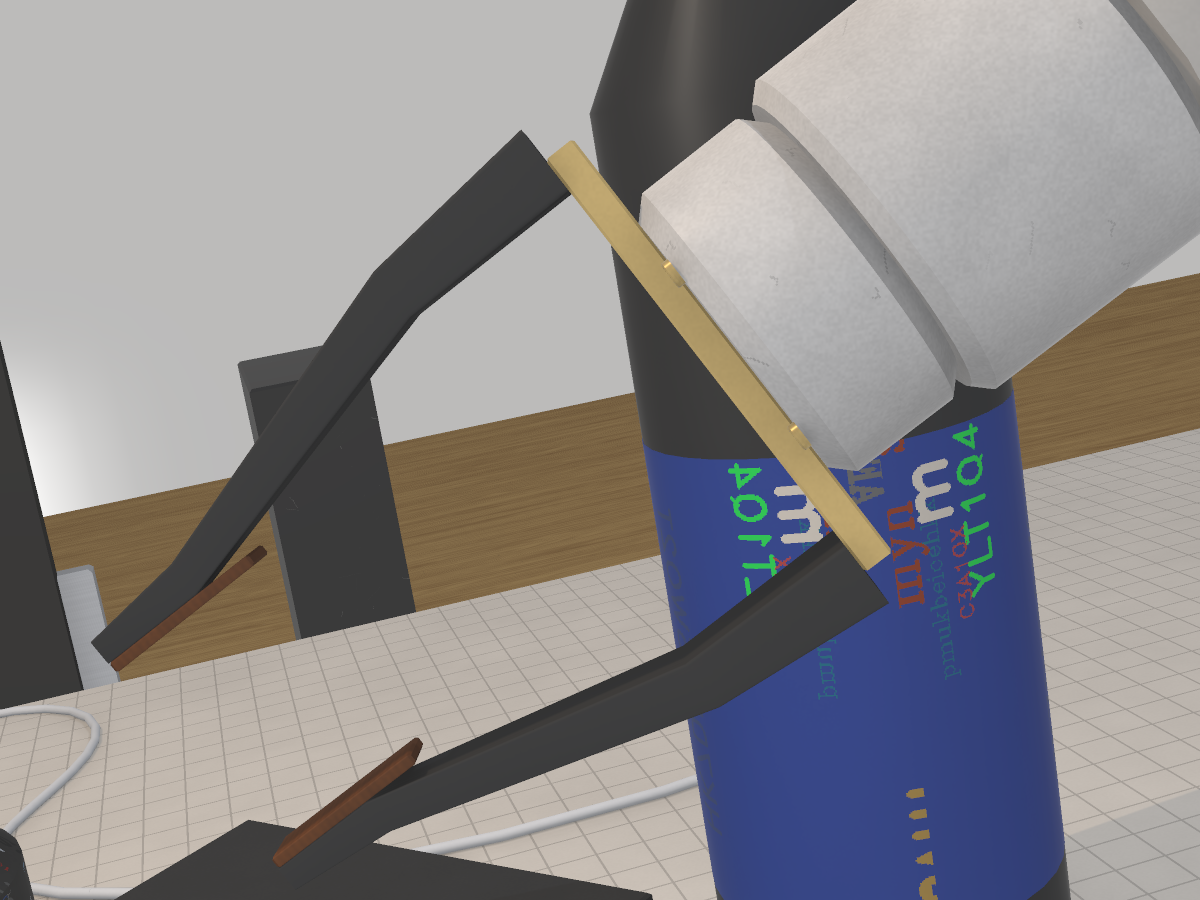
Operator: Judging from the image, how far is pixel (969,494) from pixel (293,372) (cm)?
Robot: 180.6cm
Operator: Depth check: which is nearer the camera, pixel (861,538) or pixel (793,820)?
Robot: pixel (861,538)
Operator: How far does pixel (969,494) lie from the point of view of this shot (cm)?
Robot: 36.2cm
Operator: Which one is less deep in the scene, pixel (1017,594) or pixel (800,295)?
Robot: pixel (800,295)
